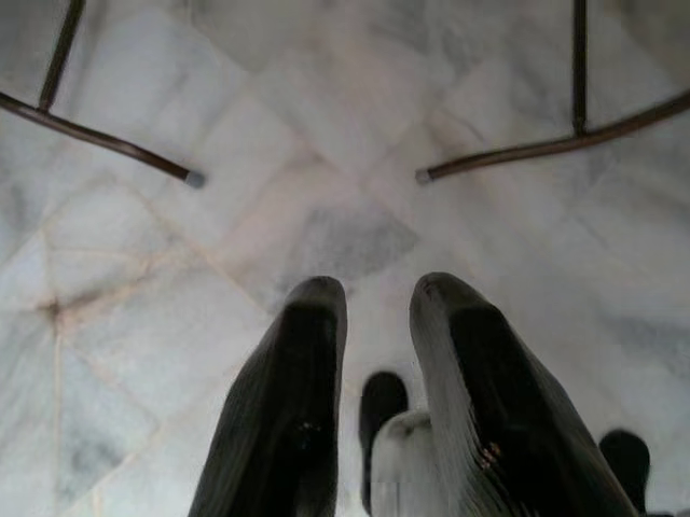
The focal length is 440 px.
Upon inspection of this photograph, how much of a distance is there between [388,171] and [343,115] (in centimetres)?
14.5

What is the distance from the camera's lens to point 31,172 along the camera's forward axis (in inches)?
31.15

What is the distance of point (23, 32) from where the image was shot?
0.866 meters

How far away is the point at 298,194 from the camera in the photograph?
74.3 cm

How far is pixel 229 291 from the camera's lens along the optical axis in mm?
703

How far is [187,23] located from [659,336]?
1.011 meters

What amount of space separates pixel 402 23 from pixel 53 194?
2.390 ft

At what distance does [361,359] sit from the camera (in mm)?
669

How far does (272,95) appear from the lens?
821mm

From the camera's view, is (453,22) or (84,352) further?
(453,22)

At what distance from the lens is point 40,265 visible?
2.402 feet

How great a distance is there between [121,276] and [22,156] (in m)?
0.327

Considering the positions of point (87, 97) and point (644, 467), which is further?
point (87, 97)

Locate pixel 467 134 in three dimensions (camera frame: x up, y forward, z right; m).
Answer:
(0.227, 0.792, 0.218)

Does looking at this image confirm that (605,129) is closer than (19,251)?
Yes

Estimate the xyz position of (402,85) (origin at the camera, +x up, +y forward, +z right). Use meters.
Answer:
(0.329, 0.826, 0.105)

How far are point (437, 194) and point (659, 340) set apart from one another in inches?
16.04

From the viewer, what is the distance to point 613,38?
2.819 feet

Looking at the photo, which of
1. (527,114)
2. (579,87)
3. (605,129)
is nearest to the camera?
(605,129)

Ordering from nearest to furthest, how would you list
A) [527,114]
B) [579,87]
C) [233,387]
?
[233,387], [579,87], [527,114]

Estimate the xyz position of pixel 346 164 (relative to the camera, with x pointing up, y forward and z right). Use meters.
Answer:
(0.165, 0.762, -0.001)

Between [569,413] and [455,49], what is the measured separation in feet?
2.991

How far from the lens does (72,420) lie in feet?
2.179
